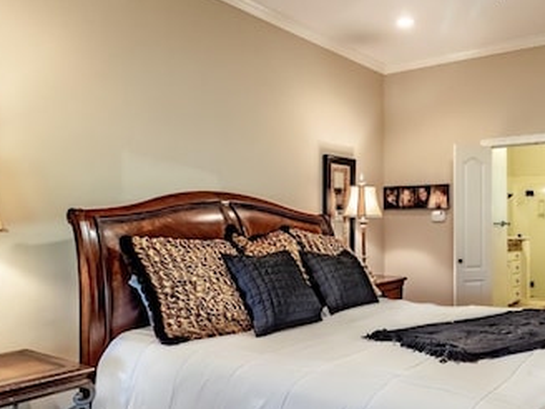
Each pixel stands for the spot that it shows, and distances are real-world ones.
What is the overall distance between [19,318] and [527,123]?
4293 millimetres

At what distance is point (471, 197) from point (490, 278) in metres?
0.85

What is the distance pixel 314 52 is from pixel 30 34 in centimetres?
244

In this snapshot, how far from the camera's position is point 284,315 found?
8.96ft

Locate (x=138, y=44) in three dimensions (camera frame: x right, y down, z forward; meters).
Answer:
(-0.80, -1.00, 3.61)

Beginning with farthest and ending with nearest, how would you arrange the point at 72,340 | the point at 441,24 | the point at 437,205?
the point at 437,205, the point at 441,24, the point at 72,340

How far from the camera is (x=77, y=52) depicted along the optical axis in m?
3.33

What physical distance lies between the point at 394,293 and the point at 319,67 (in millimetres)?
2180

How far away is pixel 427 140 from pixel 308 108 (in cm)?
144

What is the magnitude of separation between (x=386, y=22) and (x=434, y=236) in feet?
7.14

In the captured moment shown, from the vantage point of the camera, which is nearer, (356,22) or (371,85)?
(356,22)

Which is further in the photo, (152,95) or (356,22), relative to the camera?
(356,22)

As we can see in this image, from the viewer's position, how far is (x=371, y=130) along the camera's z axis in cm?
556

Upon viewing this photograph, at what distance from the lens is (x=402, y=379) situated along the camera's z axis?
169 centimetres

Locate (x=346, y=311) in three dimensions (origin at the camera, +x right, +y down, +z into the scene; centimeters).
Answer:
(46, 65, 314)

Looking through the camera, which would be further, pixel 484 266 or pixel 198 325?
pixel 484 266

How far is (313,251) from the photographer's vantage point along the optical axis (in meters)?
3.44

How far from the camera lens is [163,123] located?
12.1 feet

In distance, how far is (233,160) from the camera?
4113mm

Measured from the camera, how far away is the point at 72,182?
3248mm

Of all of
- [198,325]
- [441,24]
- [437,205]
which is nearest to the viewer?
[198,325]

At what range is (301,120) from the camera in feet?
15.5

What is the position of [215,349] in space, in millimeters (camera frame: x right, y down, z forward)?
(-233, 626, 2299)
